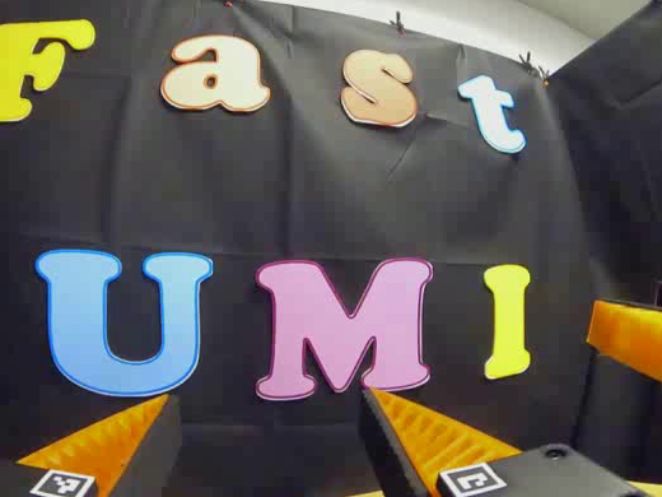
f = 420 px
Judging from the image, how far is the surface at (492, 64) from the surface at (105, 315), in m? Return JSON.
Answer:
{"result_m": 1.247}
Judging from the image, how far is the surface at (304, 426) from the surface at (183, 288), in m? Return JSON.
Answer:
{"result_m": 0.389}
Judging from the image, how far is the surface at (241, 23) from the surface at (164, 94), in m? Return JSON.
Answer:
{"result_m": 0.306}
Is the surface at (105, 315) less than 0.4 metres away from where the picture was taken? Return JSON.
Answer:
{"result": false}
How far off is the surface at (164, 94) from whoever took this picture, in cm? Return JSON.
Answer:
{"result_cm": 73.2}
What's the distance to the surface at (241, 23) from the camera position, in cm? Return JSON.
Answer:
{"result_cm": 82.7}
